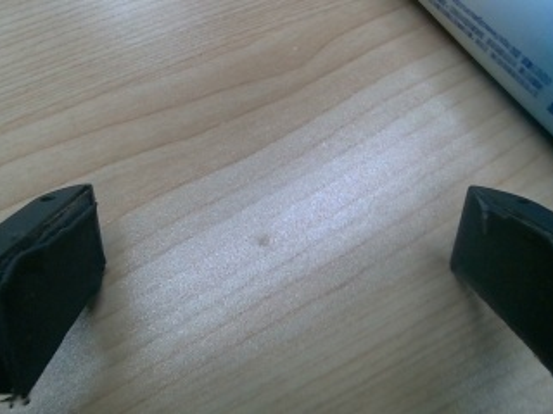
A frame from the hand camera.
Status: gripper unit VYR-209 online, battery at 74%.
Estimate depth: the point at 82,225. Round it. Say it as you would aloud. three inches
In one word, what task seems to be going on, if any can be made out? Unclear
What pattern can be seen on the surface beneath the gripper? Pale wood grain
Which sits further from the lens, the spot located at 545,59 or the point at 488,283? the spot located at 545,59
the point at 469,18 further than 10 inches from cam no
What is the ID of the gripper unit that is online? The gripper unit's ID is VYR-209.
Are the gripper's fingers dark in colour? Yes, they are
